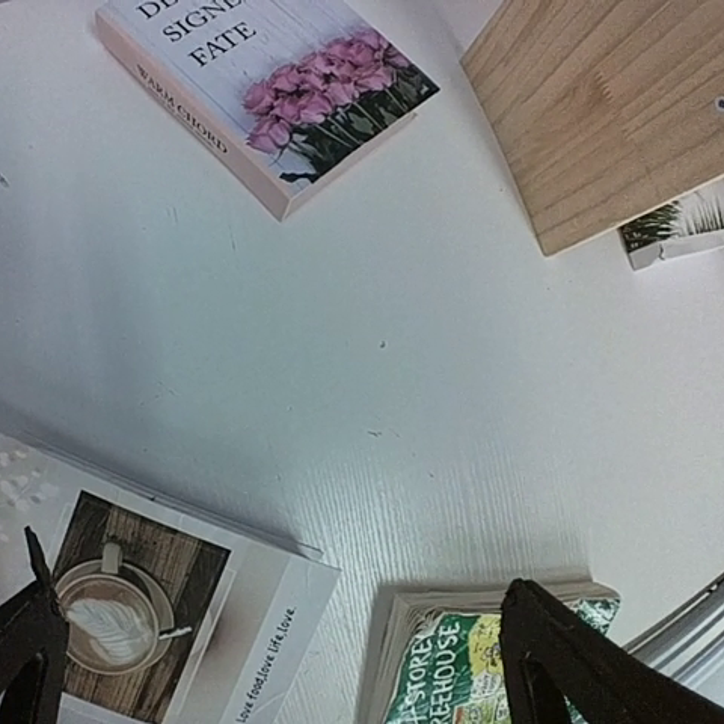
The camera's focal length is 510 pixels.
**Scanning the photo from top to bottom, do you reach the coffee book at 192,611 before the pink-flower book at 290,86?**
no

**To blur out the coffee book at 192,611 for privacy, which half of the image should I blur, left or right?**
left

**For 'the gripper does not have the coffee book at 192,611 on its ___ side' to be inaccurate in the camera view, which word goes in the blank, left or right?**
left

